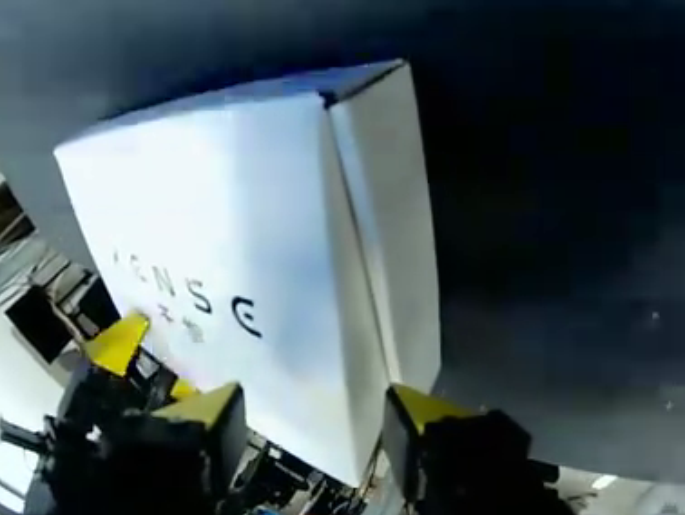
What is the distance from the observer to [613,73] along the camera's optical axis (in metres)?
0.070

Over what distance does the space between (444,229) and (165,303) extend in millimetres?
125

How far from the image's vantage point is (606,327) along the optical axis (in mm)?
118

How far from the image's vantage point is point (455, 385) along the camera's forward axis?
18.5 centimetres

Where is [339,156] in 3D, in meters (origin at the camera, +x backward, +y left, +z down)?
(-0.080, 0.000, -0.022)

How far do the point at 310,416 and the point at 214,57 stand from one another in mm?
141

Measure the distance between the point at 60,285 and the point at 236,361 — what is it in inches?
97.72

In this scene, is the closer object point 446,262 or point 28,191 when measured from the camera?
point 446,262

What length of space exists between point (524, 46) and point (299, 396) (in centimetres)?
13.0

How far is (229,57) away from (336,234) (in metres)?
0.088

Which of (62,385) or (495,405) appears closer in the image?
(495,405)

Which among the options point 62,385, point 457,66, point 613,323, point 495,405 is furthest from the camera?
point 62,385

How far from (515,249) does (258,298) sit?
0.281 feet

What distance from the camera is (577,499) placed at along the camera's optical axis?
1723 mm

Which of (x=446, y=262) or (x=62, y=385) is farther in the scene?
(x=62, y=385)

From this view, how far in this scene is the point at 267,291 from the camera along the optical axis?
109mm

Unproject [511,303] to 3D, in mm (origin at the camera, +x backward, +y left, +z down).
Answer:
(-134, -65, 18)

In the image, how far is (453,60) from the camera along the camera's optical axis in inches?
3.58

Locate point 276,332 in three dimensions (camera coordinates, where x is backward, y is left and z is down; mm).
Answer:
(-117, 21, 24)

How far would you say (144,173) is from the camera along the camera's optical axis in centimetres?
11.9

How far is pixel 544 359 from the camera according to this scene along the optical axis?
0.470ft

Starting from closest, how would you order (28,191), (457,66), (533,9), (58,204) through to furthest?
(533,9), (457,66), (58,204), (28,191)

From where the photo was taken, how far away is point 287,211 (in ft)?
0.293
